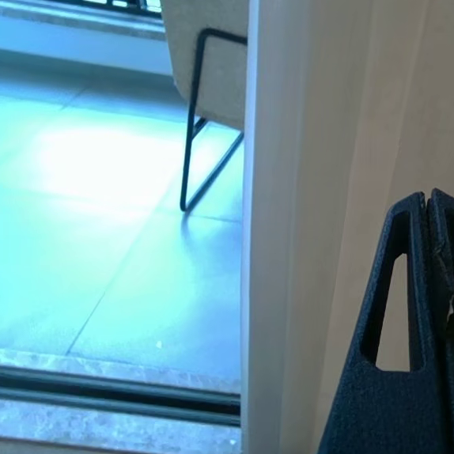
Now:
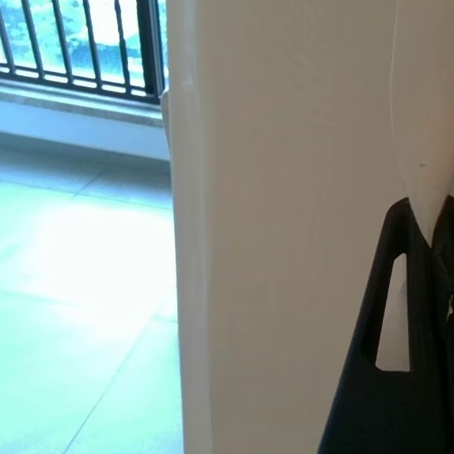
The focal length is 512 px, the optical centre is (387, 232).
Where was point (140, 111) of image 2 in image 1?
[123, 21]
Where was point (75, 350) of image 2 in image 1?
[85, 238]
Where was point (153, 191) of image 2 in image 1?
[144, 103]
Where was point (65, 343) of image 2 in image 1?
[75, 232]
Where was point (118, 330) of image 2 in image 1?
[123, 221]
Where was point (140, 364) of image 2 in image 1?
[148, 248]
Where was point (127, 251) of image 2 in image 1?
[123, 155]
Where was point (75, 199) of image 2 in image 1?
[65, 110]
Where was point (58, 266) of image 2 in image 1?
[58, 168]
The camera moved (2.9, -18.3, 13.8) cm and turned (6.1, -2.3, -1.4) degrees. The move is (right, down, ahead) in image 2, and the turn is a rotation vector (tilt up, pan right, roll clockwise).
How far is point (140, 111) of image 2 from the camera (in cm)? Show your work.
In image 1: (123, 21)
Lens distortion: too large to triangulate
Estimated depth ~ 220.0 cm
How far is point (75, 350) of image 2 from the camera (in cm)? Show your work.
In image 1: (85, 238)
Lens distortion: too large to triangulate
Estimated depth ~ 149.3 cm
